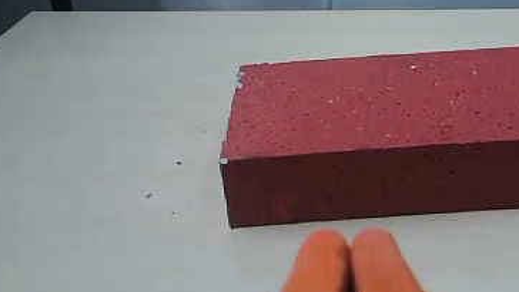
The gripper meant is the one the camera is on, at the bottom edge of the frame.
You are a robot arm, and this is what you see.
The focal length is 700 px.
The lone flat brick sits 28.8 centimeters from the gripper's fingertips.
